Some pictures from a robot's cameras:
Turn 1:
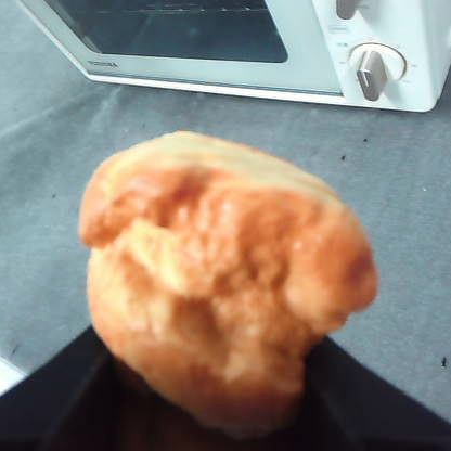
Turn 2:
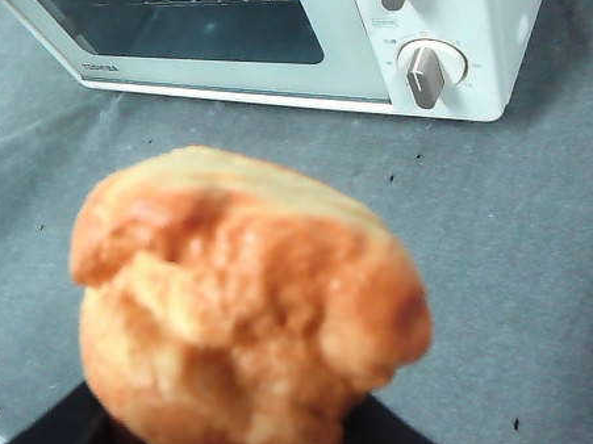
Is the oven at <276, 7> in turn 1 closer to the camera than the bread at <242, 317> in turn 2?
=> nope
